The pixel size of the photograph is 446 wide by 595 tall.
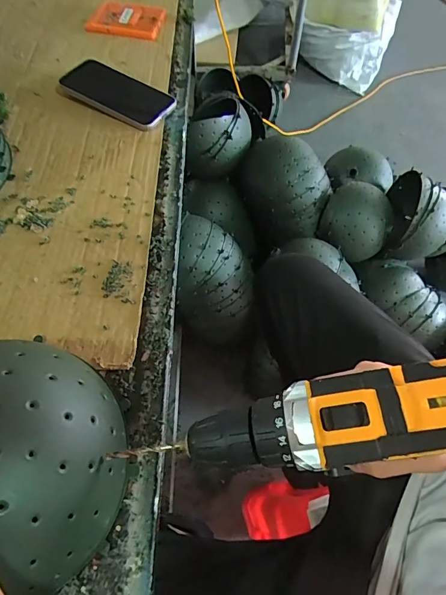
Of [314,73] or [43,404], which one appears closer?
[43,404]

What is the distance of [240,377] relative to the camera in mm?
1176

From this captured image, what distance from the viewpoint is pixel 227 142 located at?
1011 mm

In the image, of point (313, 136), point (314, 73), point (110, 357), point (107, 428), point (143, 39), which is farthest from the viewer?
point (314, 73)

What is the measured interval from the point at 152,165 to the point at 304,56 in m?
2.041

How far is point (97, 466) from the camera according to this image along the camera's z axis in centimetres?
29.7

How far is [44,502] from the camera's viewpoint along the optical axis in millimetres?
264

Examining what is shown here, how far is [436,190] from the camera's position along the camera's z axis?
38.33 inches

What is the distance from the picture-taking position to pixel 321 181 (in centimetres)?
103.4

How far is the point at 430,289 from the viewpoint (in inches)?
42.04

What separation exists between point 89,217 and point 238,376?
0.789 meters

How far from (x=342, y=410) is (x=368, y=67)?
7.376 ft

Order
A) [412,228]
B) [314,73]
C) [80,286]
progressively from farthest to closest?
[314,73] → [412,228] → [80,286]

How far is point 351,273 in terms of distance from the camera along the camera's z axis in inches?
38.05

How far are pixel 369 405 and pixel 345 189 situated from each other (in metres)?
0.879

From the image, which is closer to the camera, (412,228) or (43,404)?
(43,404)

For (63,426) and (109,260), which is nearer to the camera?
(63,426)

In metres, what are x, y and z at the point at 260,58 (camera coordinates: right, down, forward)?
(0.230, -1.461, 2.461)

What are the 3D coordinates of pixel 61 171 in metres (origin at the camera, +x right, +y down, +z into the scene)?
(-0.213, -0.166, 0.530)

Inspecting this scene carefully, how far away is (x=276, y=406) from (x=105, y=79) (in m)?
0.593

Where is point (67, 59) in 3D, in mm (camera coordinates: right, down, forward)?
(-260, -397, 672)

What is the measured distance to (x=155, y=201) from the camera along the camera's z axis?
0.507 metres

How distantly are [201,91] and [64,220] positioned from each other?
169.1cm
